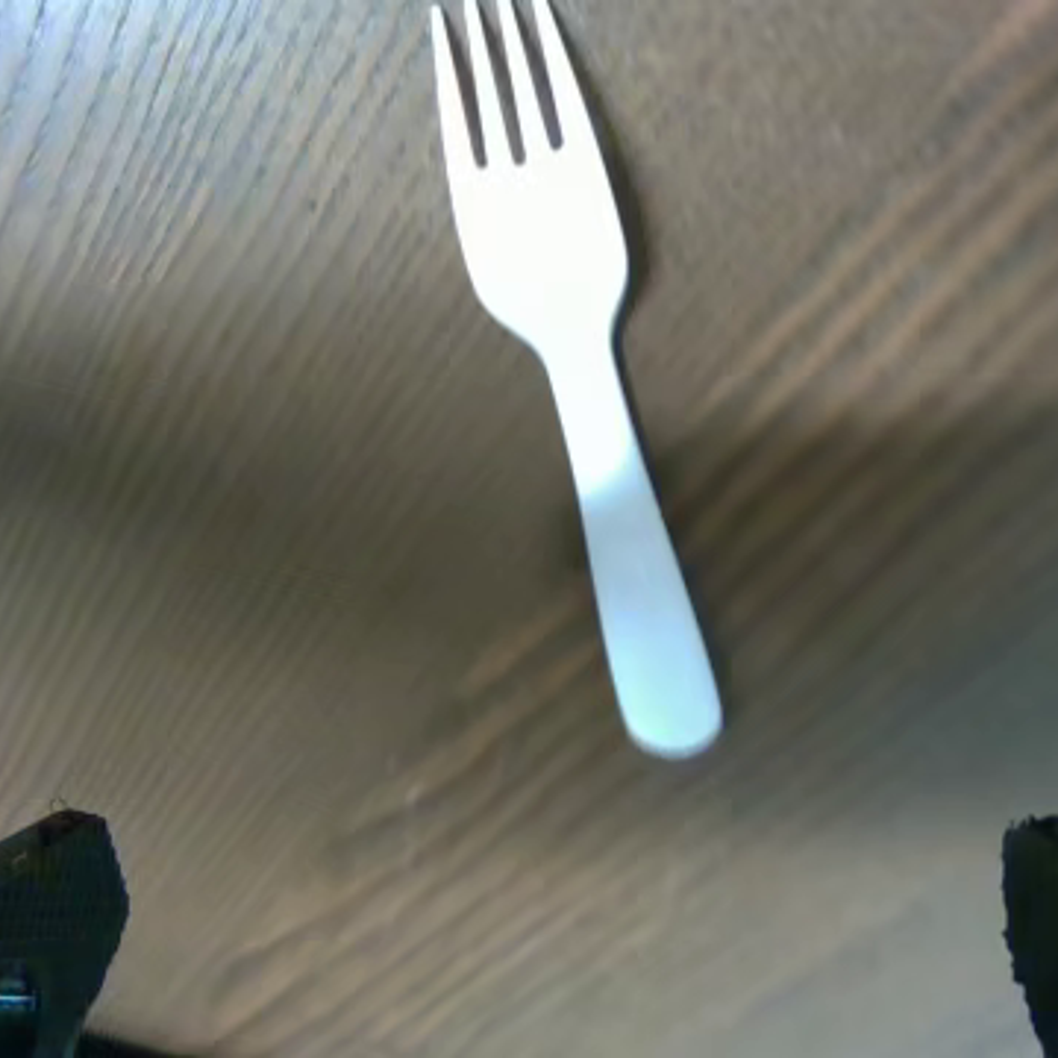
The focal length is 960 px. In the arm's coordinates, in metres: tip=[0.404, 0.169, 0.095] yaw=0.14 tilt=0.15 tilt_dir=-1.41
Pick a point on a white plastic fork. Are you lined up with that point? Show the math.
White plastic fork: at (533, 207)
Going straight down, the gripper lands at: (546, 393)
Offset right in the image ~ -0.003 m
Offset up in the image ~ 0.036 m
Image right, in the arm's axes = (cos(yaw), sin(yaw)) = (cos(0.14), sin(0.14)) = (0.990, 0.140)
Image up, in the arm's axes = (-sin(yaw), cos(yaw)) = (-0.140, 0.990)
Move = offset right * image right + offset up * image up = -0.003 * (0.990, 0.140) + 0.036 * (-0.140, 0.990) = (-0.008, 0.035) m
New position = tip + move = (0.404, 0.169) + (-0.008, 0.035) = (0.396, 0.204) m
Length of the move = sqrt((-0.008)**2 + 0.035**2) = 0.036 m
Lined up (within 0.02 m)? 0.036 >= 0.02, so no
